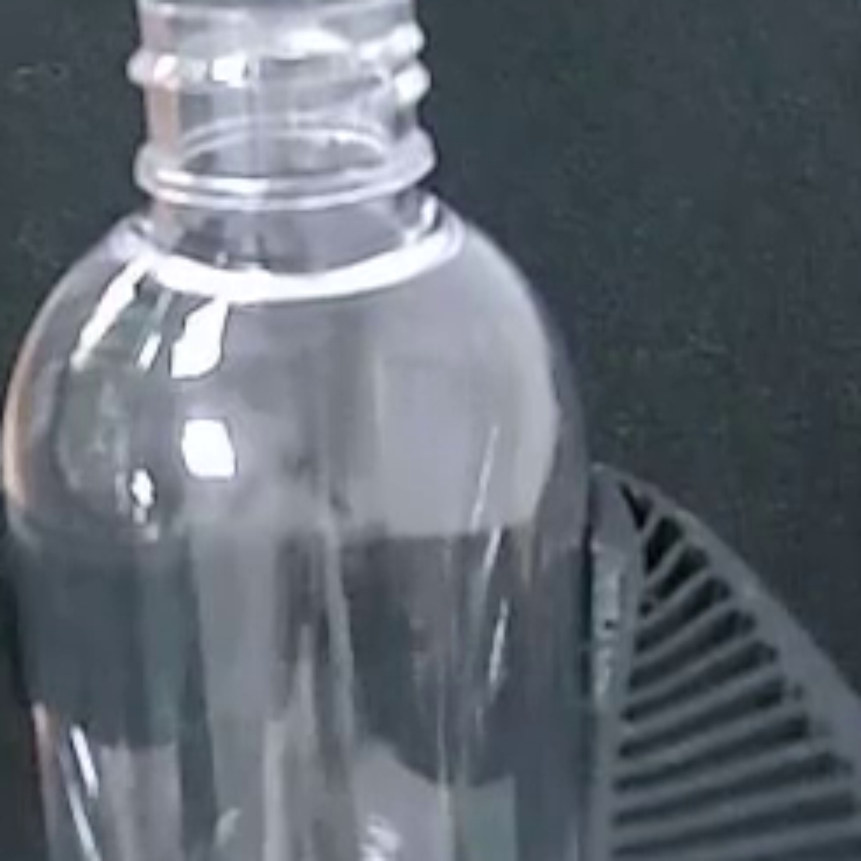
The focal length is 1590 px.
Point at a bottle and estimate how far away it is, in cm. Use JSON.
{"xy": [292, 442], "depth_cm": 12.4}
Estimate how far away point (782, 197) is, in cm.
33.1
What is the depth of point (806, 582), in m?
0.28
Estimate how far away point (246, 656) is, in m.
0.13
